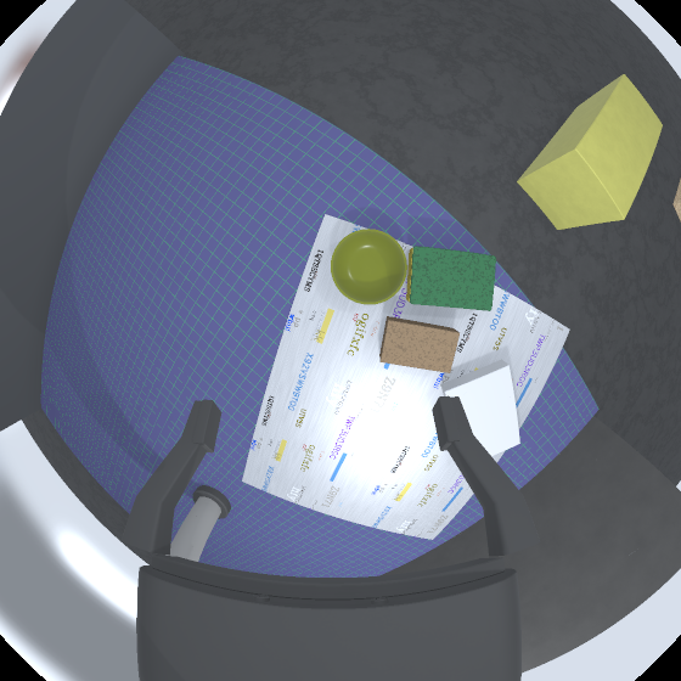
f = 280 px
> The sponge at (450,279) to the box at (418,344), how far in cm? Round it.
9
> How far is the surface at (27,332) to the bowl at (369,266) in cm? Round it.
88
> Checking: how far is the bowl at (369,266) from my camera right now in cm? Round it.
36
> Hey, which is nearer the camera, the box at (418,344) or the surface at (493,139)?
box at (418,344)
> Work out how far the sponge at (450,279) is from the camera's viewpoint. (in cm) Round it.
32
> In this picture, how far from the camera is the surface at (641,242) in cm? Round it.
93
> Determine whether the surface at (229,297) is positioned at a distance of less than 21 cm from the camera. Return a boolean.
false
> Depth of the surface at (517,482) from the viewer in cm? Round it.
43
